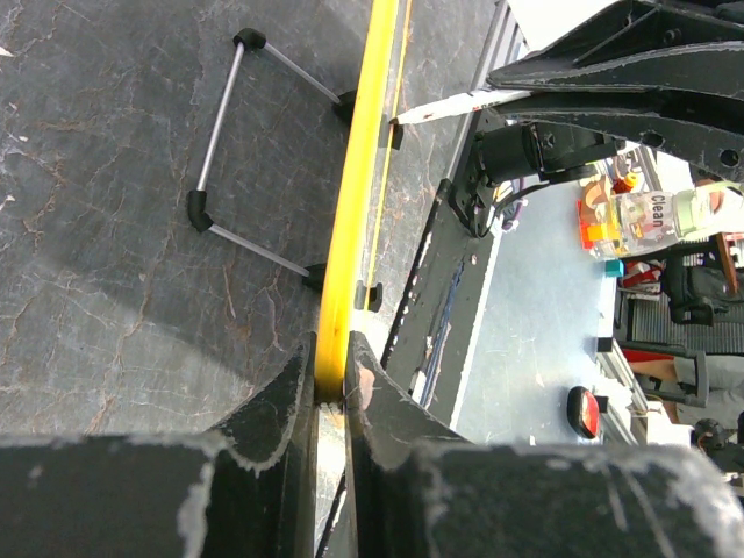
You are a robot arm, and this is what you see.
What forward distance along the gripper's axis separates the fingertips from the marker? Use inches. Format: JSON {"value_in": 6.1}
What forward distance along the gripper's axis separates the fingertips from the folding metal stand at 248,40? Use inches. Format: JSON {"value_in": 10.9}
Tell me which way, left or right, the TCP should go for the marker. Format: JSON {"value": "right"}
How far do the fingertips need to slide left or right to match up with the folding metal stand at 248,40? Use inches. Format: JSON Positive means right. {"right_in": -2.3}
